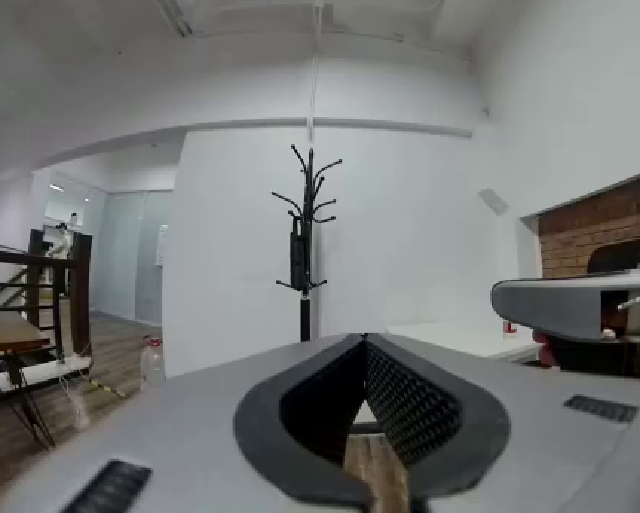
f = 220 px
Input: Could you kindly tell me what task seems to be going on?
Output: Possibly handling an item at the coat rack
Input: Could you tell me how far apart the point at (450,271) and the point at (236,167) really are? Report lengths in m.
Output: 1.76
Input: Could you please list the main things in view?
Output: In view are a black coat rack with a dark item hanging on it, a grey gripper, a white table, a clear plastic bottle, a brick wall section and a wooden floor.
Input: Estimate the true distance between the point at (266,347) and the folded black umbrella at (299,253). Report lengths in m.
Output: 0.75
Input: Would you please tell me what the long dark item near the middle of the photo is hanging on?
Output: The long dark item is hanging on the black coat rack.
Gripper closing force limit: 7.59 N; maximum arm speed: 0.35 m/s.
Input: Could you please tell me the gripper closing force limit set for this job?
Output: The gripper closing force limit is 7.59 N.
